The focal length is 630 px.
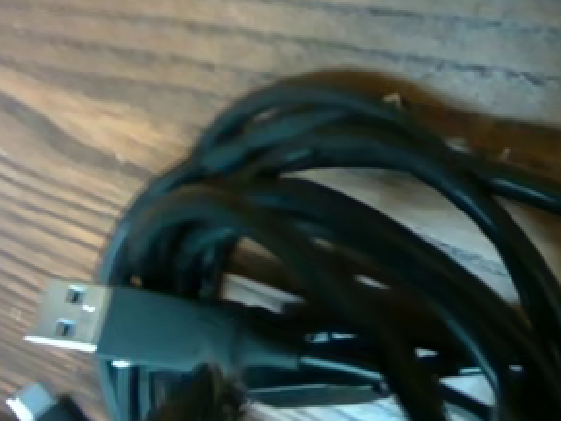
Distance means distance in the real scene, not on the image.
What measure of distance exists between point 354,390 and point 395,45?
0.07m

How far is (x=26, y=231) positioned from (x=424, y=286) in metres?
0.11

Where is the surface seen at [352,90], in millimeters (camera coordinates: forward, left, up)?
(116, -14, 22)

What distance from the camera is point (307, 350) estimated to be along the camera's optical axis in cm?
11.8

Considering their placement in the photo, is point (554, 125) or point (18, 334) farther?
point (18, 334)

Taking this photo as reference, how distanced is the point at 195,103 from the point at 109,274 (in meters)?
0.04

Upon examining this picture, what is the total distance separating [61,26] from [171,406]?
0.10 m

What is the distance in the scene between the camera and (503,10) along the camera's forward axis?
10.1 cm

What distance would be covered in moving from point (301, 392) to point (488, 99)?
6.6 cm

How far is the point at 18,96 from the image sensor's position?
6.05 inches

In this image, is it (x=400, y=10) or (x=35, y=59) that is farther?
(x=35, y=59)

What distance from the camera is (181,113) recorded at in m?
0.14

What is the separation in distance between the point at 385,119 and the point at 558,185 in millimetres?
32

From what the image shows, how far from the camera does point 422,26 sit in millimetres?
108

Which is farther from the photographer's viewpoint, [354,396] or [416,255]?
[354,396]

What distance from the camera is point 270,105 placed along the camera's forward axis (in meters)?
0.12

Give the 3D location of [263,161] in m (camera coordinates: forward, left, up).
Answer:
(0.120, 0.003, 0.009)

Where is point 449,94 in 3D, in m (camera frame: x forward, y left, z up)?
(0.110, -0.031, 0.021)

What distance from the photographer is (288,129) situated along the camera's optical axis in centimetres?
11.8

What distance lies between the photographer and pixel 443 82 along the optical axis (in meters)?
0.11

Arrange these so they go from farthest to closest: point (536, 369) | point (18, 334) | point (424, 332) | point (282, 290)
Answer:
point (18, 334) → point (282, 290) → point (424, 332) → point (536, 369)

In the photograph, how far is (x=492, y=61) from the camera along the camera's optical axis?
0.10 m

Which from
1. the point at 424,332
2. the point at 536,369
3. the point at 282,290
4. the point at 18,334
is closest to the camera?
the point at 536,369
